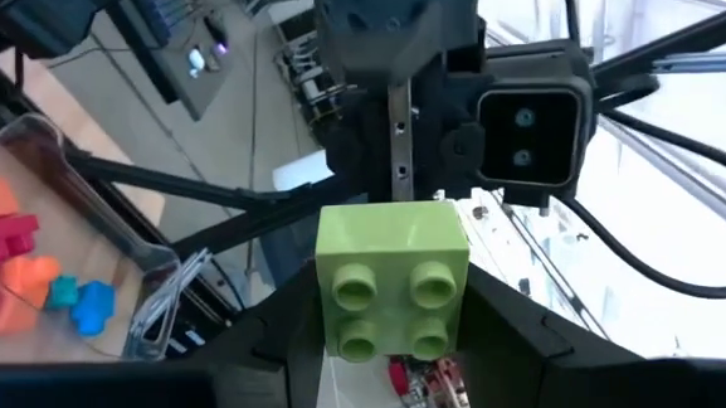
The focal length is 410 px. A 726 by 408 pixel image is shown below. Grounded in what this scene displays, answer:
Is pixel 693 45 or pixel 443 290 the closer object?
pixel 443 290

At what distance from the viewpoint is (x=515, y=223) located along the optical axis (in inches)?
169.06

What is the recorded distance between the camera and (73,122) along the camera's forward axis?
0.58m

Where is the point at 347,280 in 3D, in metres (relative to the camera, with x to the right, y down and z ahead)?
(-0.003, 0.015, 0.080)

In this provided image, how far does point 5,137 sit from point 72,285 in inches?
7.52

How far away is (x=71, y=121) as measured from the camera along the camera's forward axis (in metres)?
0.58

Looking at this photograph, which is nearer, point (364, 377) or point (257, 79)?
point (364, 377)

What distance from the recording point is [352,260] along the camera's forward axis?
0.08 m

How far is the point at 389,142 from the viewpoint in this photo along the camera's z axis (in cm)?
18.2

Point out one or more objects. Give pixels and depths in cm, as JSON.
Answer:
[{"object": "light green brick", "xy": [393, 280], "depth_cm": 8.4}]

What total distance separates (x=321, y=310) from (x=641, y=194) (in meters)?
3.48

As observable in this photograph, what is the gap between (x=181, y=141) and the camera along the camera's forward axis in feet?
9.14

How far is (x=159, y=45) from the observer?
0.84m

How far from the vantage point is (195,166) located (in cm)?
284.3

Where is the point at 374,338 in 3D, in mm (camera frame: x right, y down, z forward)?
(2, 29, 89)

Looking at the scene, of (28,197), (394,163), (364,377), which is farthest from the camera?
(364,377)

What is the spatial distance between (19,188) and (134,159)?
192.6cm

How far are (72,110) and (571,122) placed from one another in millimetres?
677
